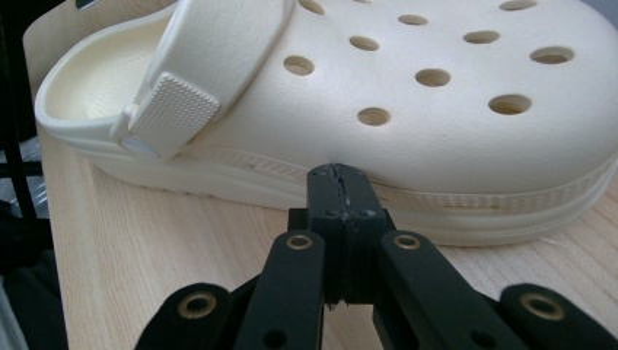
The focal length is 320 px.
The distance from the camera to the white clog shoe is 4.4 in.
